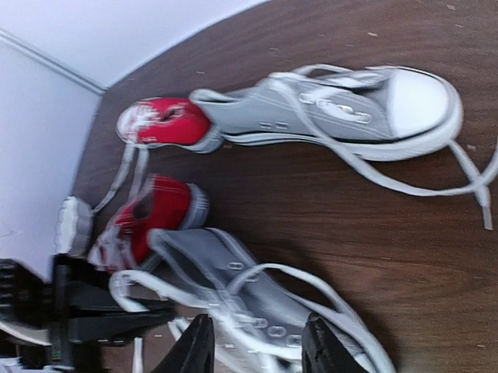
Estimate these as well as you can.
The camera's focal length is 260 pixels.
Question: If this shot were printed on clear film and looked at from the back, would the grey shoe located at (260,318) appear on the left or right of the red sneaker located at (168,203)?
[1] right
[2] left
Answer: 2

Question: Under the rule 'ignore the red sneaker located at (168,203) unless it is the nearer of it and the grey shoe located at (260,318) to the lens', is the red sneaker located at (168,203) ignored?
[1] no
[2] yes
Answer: 2

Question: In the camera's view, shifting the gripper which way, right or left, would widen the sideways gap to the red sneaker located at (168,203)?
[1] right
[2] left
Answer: 1

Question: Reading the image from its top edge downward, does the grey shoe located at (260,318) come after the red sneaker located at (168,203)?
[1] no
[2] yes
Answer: 2

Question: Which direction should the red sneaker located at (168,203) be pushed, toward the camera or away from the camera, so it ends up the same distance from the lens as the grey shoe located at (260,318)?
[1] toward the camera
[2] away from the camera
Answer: 1

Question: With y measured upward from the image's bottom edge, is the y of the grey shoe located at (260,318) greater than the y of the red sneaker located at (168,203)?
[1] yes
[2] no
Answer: 2

